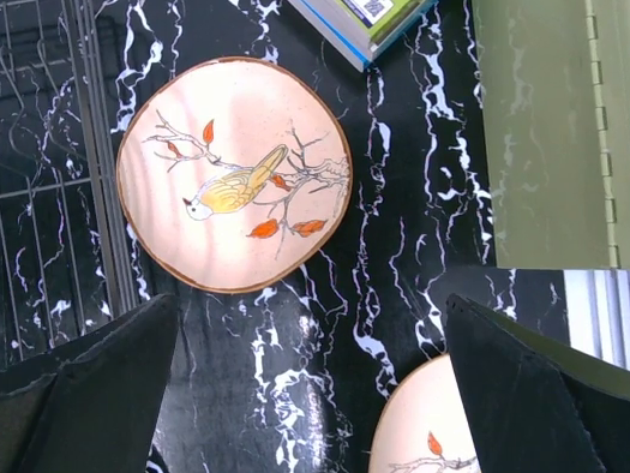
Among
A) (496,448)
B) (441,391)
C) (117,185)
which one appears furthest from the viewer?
(117,185)

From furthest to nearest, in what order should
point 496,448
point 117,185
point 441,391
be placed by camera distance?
point 117,185 → point 441,391 → point 496,448

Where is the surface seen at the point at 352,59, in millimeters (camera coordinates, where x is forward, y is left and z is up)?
(422, -33, 158)

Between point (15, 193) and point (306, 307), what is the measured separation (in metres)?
0.290

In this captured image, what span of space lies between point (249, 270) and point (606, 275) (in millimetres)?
330

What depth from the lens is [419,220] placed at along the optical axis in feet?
1.387

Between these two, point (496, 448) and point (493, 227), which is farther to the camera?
point (493, 227)

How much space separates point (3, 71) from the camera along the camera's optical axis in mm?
439

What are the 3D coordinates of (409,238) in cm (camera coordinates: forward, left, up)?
(42.2, -8.5, -0.2)

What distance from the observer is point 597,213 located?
26.1 cm

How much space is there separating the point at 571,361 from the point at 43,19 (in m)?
0.519

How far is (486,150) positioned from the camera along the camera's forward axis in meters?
0.421

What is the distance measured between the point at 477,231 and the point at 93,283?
1.153 feet

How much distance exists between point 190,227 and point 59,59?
0.206 metres

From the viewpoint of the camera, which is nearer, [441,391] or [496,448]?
[496,448]

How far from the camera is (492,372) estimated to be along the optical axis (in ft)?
0.359

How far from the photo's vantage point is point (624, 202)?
24.0 centimetres

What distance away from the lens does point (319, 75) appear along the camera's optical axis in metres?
0.432

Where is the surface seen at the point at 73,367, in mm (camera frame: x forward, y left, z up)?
(87, 45, -25)

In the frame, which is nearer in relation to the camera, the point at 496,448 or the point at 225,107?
the point at 496,448

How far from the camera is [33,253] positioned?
429mm

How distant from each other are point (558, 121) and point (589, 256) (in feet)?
0.288

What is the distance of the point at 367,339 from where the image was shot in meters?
0.418
